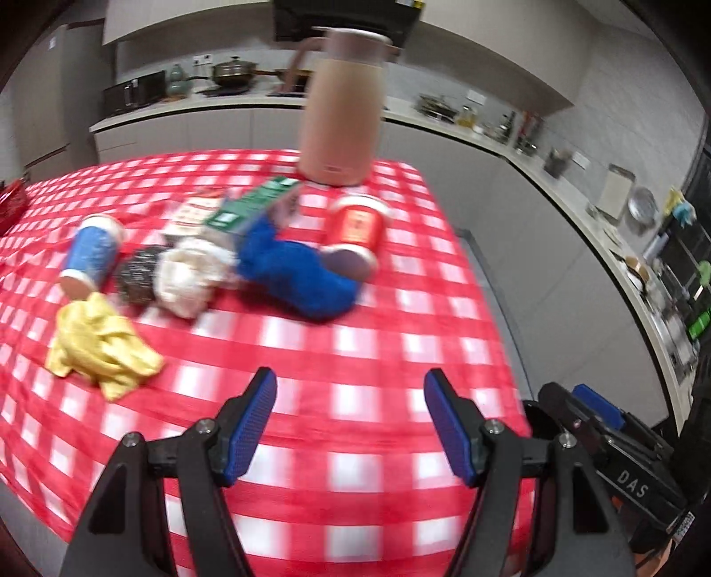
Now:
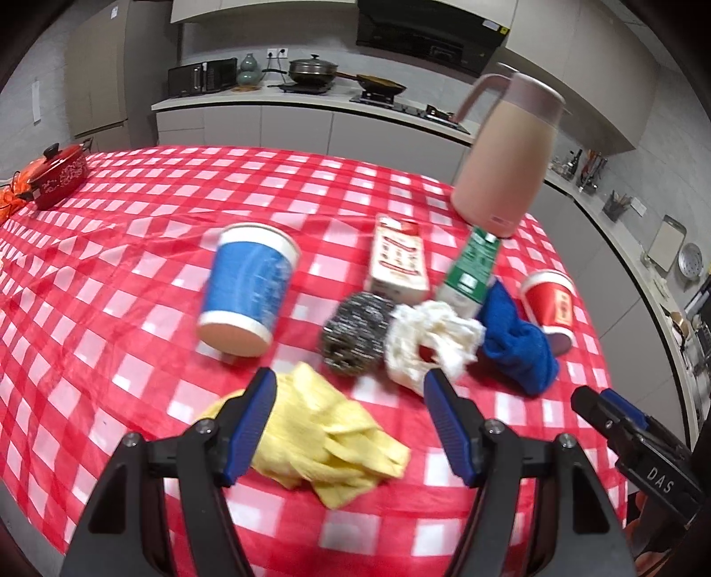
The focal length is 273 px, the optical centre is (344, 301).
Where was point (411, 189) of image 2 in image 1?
[263, 162]
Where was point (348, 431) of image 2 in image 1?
[109, 333]
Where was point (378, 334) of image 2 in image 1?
[149, 271]
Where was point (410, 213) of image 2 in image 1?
[247, 182]
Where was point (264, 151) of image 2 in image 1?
[152, 158]
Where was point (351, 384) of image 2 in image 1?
[140, 312]
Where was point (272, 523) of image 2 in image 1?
[82, 412]
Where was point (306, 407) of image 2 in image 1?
[85, 316]
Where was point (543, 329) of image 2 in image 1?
[322, 248]
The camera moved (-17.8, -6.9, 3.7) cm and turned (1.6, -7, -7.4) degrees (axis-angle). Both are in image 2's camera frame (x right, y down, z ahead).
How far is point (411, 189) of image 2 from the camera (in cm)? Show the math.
In image 1: (263, 162)
Lens distortion: too large to triangulate
Estimated depth ≈ 42.8 cm
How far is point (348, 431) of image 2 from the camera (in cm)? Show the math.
In image 1: (109, 333)
Lens distortion: too large to triangulate
Estimated depth ≈ 14.5 cm
